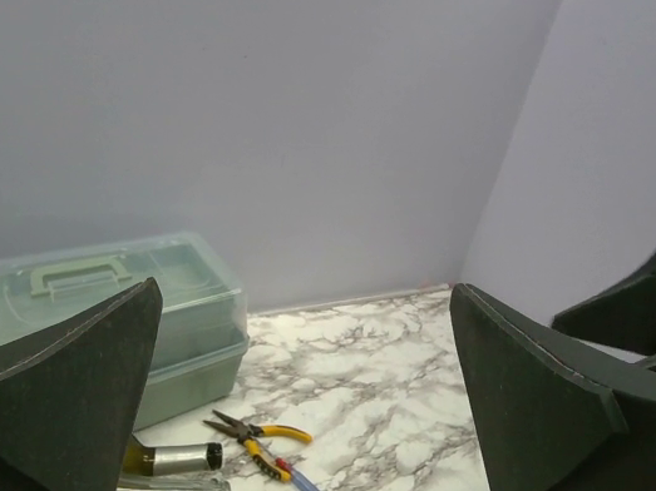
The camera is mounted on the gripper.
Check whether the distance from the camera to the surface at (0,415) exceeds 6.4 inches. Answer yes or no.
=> No.
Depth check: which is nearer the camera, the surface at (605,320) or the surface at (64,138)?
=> The surface at (605,320).
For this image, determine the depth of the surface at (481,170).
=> Roughly 43.3 inches.
